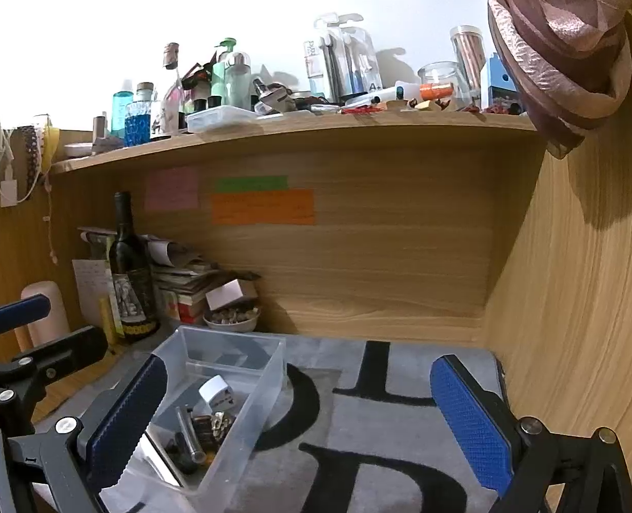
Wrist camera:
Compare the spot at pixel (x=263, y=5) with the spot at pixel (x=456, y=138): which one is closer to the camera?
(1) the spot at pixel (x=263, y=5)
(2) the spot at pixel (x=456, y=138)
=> 2
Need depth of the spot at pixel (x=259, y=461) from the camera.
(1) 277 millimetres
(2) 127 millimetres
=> 1
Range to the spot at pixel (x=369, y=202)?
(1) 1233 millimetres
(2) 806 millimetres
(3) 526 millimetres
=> 3
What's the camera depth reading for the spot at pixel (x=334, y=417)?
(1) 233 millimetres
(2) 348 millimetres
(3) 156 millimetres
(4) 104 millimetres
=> 2
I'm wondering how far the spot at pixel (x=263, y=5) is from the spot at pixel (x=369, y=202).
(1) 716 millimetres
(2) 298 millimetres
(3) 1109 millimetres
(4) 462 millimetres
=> 4
